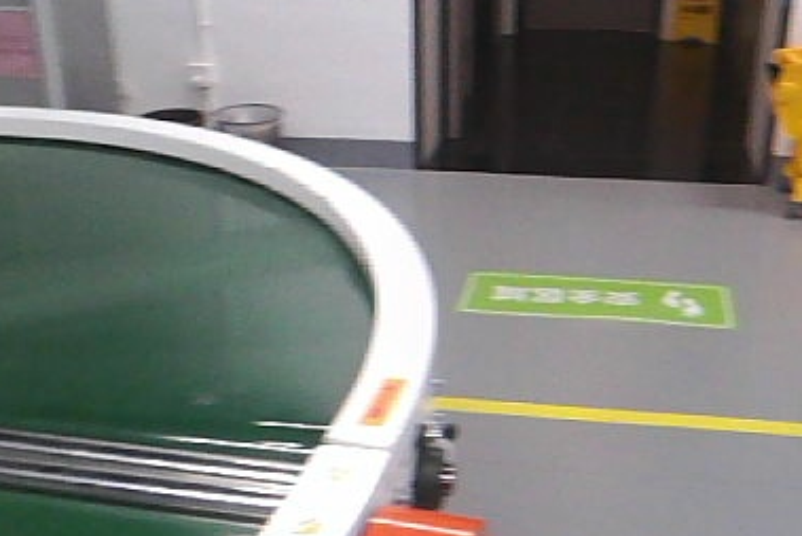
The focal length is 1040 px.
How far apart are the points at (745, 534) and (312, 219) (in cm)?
109.2
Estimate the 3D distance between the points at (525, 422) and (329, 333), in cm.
132.9
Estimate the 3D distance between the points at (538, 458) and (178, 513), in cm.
149.0
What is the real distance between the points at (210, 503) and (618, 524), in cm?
132.5
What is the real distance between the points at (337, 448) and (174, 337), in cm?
28.7
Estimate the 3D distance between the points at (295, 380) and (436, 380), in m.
0.163
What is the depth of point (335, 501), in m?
0.795
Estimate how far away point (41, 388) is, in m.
1.037
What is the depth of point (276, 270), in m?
1.292
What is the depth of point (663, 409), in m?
2.410
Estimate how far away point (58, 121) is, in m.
1.771
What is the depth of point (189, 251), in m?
1.339
